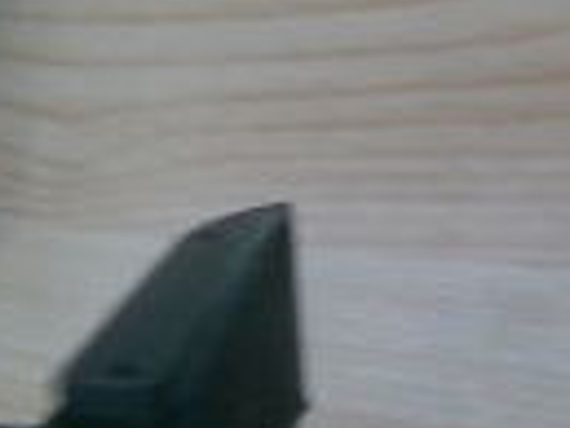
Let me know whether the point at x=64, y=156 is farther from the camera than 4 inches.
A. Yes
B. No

A.

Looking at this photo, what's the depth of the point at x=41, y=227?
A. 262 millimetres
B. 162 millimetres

B.

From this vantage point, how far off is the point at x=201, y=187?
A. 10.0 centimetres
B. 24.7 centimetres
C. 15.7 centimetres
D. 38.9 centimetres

C.

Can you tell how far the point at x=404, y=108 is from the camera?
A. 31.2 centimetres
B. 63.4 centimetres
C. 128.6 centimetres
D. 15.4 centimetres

D.

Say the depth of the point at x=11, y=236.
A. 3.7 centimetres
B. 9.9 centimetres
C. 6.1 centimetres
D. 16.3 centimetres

D.

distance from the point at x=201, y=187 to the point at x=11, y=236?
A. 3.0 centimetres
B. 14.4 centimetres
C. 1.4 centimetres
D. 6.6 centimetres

A.

